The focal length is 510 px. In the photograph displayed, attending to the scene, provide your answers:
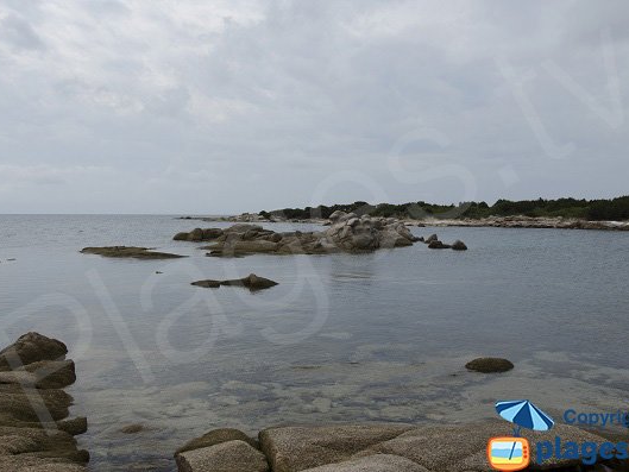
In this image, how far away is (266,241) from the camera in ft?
221

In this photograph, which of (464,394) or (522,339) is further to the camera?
(522,339)

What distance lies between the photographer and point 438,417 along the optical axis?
12358 millimetres

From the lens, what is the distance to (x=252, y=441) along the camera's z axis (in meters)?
10.5

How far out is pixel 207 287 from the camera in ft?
114

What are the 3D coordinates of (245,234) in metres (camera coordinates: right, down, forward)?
(-9.72, -0.14, 72.19)

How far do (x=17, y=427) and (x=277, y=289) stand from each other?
24.5 metres

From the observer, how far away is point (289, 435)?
10.0 meters

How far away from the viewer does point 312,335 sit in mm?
21296

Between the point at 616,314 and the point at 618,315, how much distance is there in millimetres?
303

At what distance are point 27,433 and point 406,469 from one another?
752 centimetres

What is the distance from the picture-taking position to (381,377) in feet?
50.7

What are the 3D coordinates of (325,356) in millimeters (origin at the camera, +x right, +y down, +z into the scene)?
(371, 4225, 18067)

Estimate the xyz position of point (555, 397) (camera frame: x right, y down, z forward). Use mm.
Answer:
(6460, 4336, 13857)

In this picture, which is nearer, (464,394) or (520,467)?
(520,467)

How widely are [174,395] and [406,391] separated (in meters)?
6.37

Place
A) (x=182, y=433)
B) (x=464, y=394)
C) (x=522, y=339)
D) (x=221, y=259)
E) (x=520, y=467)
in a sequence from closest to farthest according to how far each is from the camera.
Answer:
(x=520, y=467), (x=182, y=433), (x=464, y=394), (x=522, y=339), (x=221, y=259)

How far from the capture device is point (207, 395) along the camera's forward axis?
14071mm

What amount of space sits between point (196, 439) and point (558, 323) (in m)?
19.3

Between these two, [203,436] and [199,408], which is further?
[199,408]

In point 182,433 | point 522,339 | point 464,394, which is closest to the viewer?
point 182,433

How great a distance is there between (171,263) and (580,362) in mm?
39726

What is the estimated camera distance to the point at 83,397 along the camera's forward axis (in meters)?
13.8
